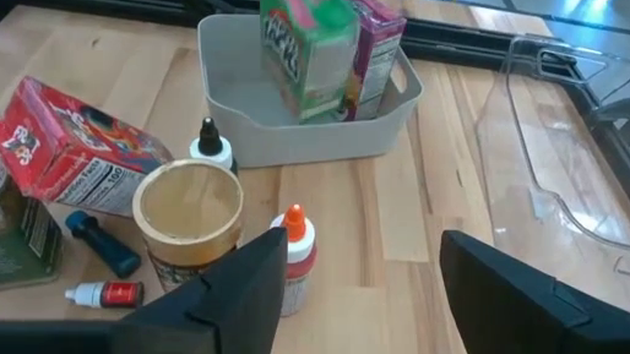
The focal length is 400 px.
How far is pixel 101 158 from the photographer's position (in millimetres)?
236

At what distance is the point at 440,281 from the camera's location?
0.33m

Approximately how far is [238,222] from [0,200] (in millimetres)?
136

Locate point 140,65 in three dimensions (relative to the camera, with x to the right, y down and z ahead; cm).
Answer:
(-19.5, -12.5, 45.3)

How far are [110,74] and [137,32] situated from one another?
0.08 meters

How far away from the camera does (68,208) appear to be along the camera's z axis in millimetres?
332

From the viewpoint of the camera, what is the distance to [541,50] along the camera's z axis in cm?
54.6

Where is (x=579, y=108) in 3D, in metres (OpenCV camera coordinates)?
(0.358, -0.093, 0.517)

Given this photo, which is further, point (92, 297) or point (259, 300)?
point (92, 297)

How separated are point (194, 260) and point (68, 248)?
0.512 ft

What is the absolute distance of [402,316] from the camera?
0.31 metres

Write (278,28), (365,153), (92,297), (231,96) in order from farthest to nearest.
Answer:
(231,96), (365,153), (278,28), (92,297)

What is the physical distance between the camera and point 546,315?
60 mm

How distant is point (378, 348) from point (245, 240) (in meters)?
0.13

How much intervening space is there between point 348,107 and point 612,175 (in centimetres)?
32.7

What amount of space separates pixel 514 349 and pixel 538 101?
541mm

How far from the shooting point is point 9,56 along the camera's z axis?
0.43 m

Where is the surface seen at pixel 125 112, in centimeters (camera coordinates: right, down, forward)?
(-18.8, -6.5, 40.6)

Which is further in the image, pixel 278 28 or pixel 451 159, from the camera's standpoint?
pixel 451 159

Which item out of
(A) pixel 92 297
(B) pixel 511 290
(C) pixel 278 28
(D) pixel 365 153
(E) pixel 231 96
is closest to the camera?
(B) pixel 511 290

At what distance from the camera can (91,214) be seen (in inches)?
13.04

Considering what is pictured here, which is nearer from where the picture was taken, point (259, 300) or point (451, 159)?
point (259, 300)

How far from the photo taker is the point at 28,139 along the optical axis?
0.23 m
